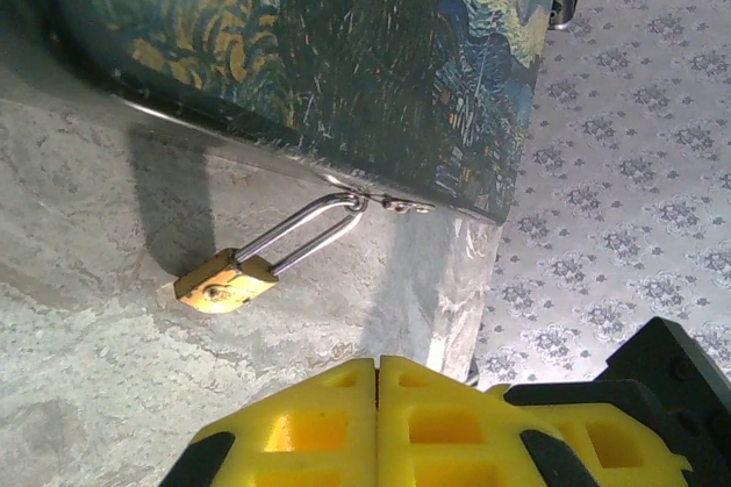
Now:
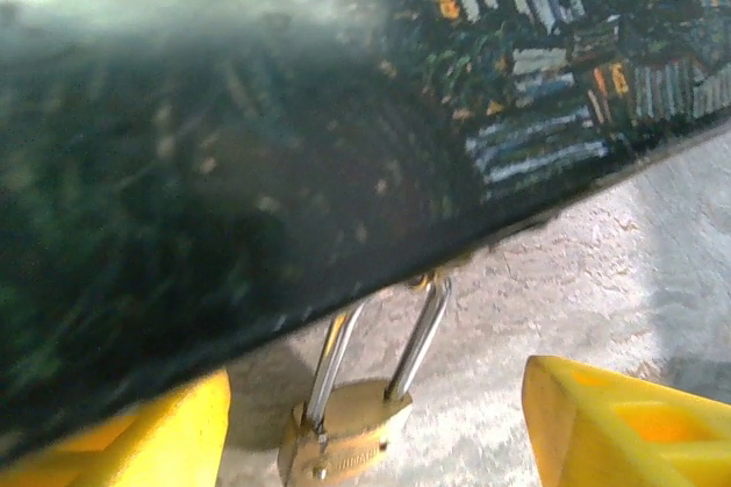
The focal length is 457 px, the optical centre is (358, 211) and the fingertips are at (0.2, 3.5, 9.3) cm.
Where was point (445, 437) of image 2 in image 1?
[251, 324]
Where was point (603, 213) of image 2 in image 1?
[375, 245]
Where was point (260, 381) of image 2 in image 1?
[188, 228]
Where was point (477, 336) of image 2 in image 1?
[293, 274]
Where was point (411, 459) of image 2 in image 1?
[230, 327]
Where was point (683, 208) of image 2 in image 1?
[406, 268]
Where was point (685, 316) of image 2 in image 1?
[378, 329]
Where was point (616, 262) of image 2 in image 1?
[367, 277]
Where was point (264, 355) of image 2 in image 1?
[198, 212]
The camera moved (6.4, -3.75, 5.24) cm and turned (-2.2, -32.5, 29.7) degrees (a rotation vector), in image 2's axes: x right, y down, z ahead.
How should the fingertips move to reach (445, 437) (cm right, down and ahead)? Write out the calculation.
Same point in image 1: (251, 324)
Lens distortion: small
Corrected for the turn = (251, 324) rotated by (2.2, 32.5, -29.7) degrees = (578, 283)
Shift in y = 283 - 437 = -154 px
Pixels from centre = 283 - 211 = 72 px
Depth = (focal length * move down - pixels from centre * move ahead) / shift = (457 * (-3.75) - 72 * 5.24) / (-154) = (-1713.75 - 377.28) / (-154) = -2091.03 / (-154) = 13.6 cm
Right of the camera = (x - centre x) * depth / focal length = (445 - 358) * 13.6 / 457 = 2.6 cm
Down from the camera = (y - centre y) * depth / focal length = (437 - 211) * 13.6 / 457 = 6.7 cm
Offset = (right, down, depth) - fingertips = (2.6, 6.7, 13.6) - (0.2, 3.5, 9.3) = (2.4, 3.2, 4.3) cm
If I closed now, would that point be between the fingertips? no
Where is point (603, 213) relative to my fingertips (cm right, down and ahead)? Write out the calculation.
Same point in image 1: (375, 245)
Lens distortion: small
Corrected for the turn = (375, 245) rotated by (2.2, 32.5, -29.7) degrees = (674, 140)
Shift in y = 140 - 213 = -73 px
Pixels from centre = 140 - 211 = -71 px
Depth = (focal length * move down - pixels from centre * move ahead) / shift = (457 * (-3.75) - (-71) * 5.24) / (-73) = (-1713.75 - (-372.04)) / (-73) = -1341.71 / (-73) = 18.4 cm
Right of the camera = (x - centre x) * depth / focal length = (603 - 358) * 18.4 / 457 = 9.9 cm
Down from the camera = (y - centre y) * depth / focal length = (213 - 211) * 18.4 / 457 = 0.1 cm
Offset = (right, down, depth) - fingertips = (9.9, 0.1, 18.4) - (0.2, 3.5, 9.3) = (9.7, -3.4, 9.1) cm
If I closed now, would that point be between the fingertips? no
